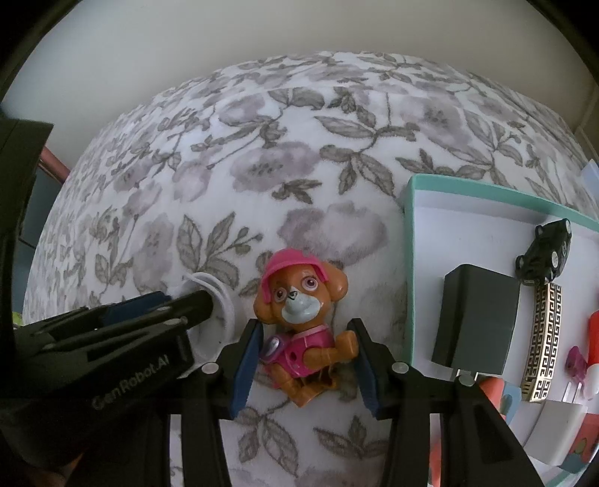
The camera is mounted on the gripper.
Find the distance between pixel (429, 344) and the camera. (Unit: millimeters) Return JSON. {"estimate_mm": 110}
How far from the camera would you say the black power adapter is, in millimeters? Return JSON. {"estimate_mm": 84}
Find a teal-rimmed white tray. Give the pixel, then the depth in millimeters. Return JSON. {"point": [423, 210], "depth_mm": 135}
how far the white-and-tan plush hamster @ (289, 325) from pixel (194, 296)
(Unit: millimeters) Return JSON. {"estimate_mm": null}
